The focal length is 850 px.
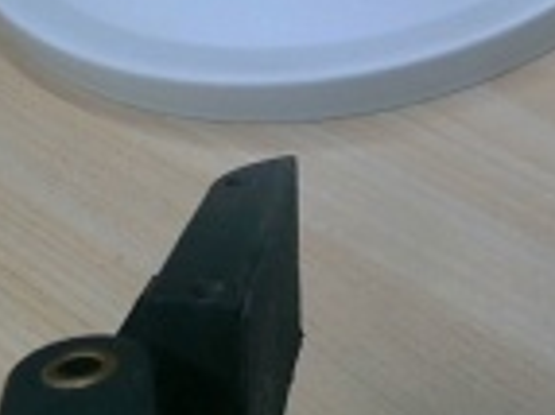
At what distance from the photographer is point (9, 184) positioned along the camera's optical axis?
195mm

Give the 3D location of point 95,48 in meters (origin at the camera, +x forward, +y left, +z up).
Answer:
(0.196, 0.040, 0.036)

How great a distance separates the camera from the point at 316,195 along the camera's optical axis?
17.5 cm

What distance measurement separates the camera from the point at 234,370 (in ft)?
0.237

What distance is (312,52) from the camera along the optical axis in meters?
0.182

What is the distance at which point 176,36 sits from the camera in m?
0.195

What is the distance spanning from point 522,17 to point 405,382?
8.1 centimetres

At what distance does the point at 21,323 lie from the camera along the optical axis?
0.573 feet

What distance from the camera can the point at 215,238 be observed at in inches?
3.27

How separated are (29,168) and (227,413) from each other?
13.6 centimetres

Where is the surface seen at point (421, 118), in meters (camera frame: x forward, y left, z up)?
(0.180, -0.031, 0.019)

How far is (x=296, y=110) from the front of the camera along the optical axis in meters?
0.184

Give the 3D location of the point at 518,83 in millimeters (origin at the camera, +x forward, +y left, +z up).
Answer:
(179, -53, 27)

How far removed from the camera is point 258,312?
0.252 ft

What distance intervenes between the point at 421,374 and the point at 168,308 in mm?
87

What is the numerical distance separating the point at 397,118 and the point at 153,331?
0.388 ft

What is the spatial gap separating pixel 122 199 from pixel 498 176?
3.13 inches
